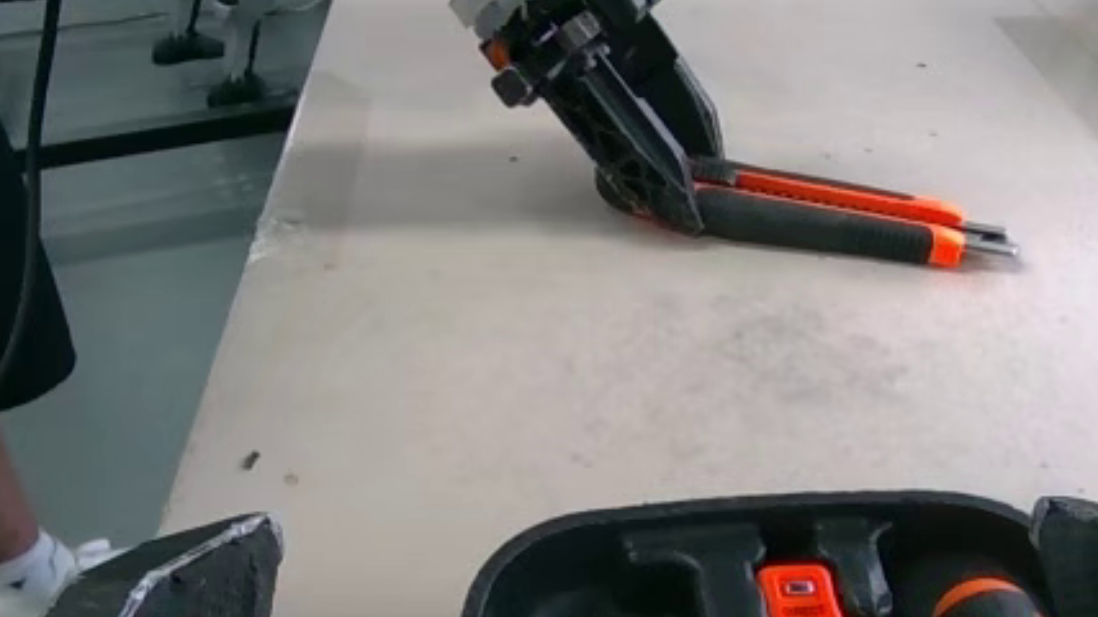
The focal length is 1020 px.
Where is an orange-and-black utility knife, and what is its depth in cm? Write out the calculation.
Location: (744, 201)
Edge pixels: (697, 195), (1016, 252)
Size in the image = √((1016 − 697)² + (252 − 195)²) = 324 px
Real size ≈ 10.9 cm
Depth = focal length × real size / size in the image = 1020 × 10.9 / 324 = 34.3 cm
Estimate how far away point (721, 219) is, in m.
0.350
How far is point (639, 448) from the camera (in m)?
0.283
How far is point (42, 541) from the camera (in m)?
1.073
